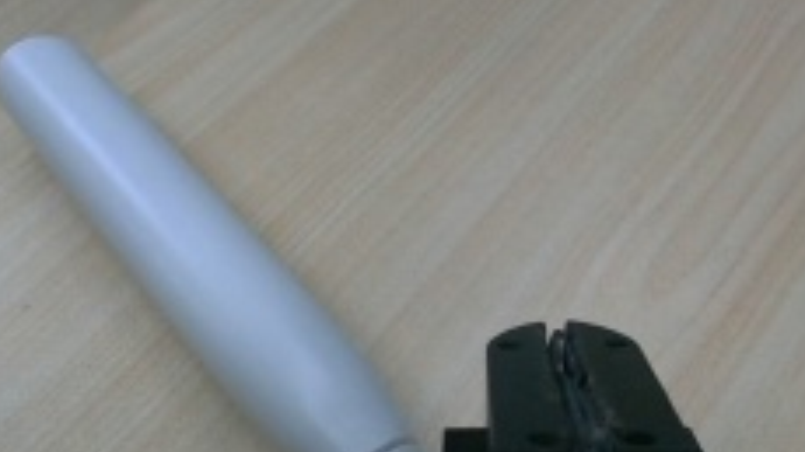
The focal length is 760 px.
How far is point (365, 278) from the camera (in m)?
0.168
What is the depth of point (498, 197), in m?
0.179
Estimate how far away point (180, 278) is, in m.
0.154
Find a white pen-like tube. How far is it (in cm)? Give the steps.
Location: (194, 271)
Opposite edges: (168, 322), (262, 243)
Apparent size = sqrt((262 - 168)**2 + (322 - 243)**2) = 123 px
Real size ~ 2.5 cm
Depth = focal length * real size / apparent size = 760 * 2.5 / 123 = 15.4 cm
